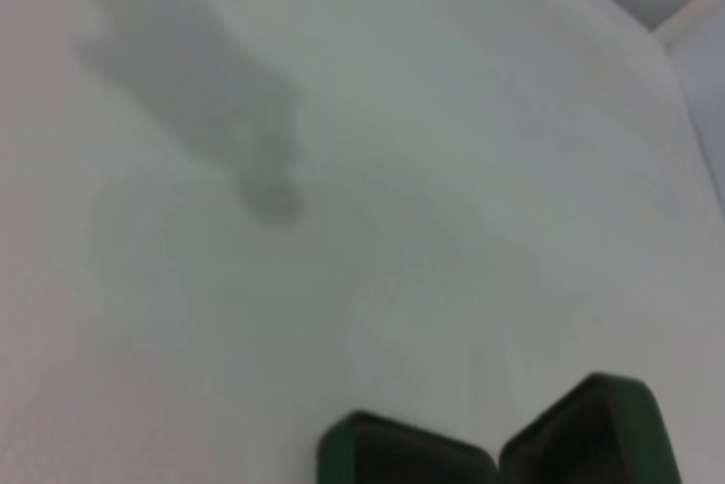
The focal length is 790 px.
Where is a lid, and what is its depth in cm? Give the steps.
Position in the image: (587, 476)
Endpoints: (319, 459), (673, 459)
Span in the image = 673 − 319 = 354 px
Real span ≈ 9.7 cm
Distance from the camera = focal length × real span ÷ span in the image = 790 × 9.7 ÷ 354 = 21.6 cm
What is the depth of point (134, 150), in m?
0.255
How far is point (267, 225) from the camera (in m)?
0.276
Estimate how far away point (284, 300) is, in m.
0.264
